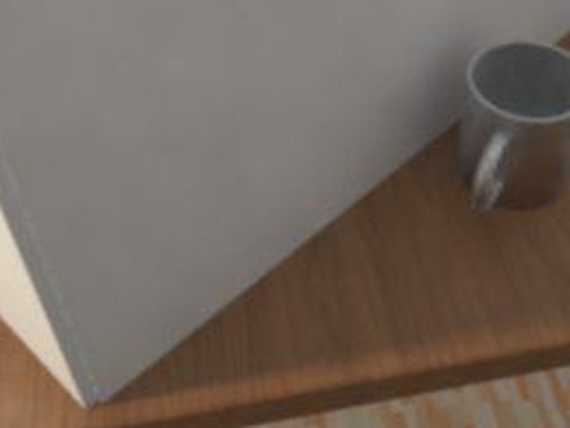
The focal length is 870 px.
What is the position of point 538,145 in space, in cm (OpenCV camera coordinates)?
(15.2, -4.1, 50.7)

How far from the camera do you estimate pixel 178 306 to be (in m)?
0.485

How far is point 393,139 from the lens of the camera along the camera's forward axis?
1.825 ft

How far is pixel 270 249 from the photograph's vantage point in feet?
1.711

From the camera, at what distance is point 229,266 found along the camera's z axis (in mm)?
499

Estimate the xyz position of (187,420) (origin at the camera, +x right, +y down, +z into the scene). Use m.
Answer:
(-0.050, 0.108, 0.484)

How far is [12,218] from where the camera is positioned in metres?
0.368

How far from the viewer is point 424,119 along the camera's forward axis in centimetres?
57.2

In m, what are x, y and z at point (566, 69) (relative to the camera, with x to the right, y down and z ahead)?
(0.181, -0.093, 0.536)

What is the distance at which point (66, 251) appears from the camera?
1.302ft

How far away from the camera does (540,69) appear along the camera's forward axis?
552 mm

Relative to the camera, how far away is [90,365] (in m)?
0.458
